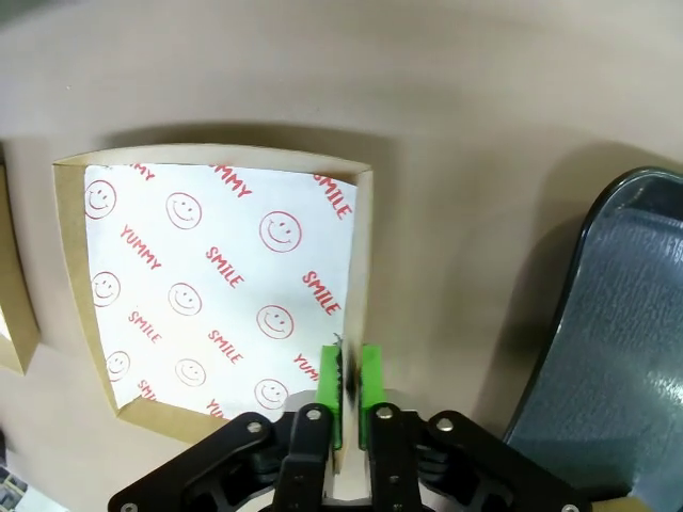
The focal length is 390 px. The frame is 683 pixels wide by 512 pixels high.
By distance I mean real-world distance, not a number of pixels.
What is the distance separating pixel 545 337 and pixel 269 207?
126mm

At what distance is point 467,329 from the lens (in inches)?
6.22

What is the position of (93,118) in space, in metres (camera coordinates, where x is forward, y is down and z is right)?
(0.141, -0.066, -0.115)

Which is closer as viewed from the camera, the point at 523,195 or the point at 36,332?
the point at 523,195

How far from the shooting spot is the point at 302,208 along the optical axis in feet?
0.460

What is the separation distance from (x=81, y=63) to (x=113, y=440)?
256 millimetres

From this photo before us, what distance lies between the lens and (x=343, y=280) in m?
0.152

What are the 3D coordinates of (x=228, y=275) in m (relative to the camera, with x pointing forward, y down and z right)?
(0.154, 0.005, -0.048)

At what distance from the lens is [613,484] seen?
0.625ft

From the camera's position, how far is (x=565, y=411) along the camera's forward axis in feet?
0.547

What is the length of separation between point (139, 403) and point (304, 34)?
198 millimetres

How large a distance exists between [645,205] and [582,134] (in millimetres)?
39

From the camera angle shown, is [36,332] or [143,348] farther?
[36,332]

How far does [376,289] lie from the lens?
15.6 cm

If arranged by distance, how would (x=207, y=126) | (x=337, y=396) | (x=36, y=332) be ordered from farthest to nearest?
1. (x=36, y=332)
2. (x=207, y=126)
3. (x=337, y=396)

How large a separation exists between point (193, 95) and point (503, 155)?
0.390ft

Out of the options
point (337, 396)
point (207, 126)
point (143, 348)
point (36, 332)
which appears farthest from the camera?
point (36, 332)

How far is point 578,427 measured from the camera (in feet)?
0.559

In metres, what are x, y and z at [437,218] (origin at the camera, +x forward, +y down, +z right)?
(0.141, -0.017, 0.034)

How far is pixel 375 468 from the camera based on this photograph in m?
0.080

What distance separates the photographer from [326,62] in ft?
0.405

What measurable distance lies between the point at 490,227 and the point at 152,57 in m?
0.151

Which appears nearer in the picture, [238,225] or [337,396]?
[337,396]
